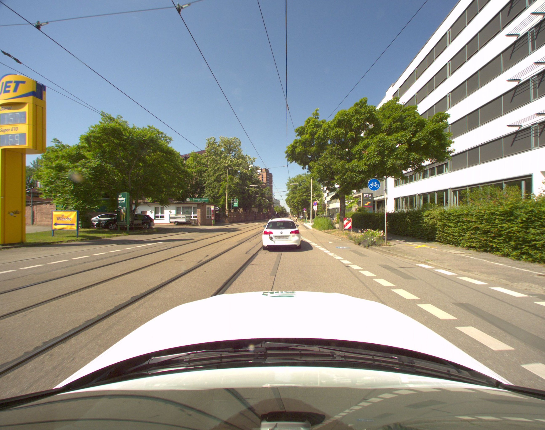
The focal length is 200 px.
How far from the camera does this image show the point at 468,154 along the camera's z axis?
57.9 ft

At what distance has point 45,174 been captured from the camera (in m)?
14.9

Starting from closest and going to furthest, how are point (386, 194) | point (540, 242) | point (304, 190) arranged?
point (540, 242), point (386, 194), point (304, 190)

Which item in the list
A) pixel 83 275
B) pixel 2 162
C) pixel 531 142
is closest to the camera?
pixel 83 275

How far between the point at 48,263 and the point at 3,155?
723cm

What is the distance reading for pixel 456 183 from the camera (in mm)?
19085

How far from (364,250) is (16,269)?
1239cm

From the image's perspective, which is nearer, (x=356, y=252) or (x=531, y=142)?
(x=356, y=252)

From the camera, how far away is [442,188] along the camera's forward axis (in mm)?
20862

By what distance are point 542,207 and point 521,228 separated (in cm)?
81

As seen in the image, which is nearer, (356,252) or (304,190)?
(356,252)

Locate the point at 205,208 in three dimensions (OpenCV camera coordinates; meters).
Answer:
(-11.30, -0.86, 32.33)

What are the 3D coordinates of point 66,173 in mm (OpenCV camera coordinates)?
(-14969, -2850, 14553)

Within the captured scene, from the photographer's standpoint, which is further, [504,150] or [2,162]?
[504,150]

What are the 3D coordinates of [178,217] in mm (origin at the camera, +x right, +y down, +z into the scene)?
(-13990, 549, 29178)

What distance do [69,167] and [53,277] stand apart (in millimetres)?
14854

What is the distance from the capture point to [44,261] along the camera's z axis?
7448mm

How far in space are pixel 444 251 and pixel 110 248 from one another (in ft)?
49.1

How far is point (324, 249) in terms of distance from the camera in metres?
9.29

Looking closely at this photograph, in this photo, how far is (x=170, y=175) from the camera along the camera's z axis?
2081cm

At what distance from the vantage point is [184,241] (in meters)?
12.8

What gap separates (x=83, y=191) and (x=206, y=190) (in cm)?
4719

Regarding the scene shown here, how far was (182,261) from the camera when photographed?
6981 millimetres
